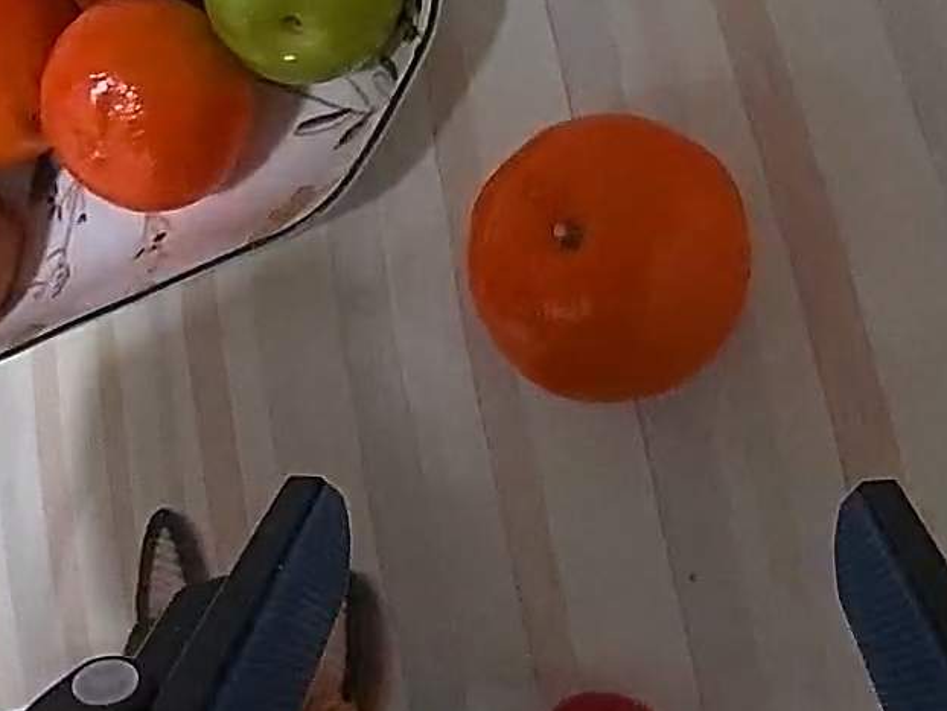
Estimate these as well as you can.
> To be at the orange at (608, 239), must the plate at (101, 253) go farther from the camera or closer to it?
closer
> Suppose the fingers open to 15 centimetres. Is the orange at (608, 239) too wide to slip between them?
no
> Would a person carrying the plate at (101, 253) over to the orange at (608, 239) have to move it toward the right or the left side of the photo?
right
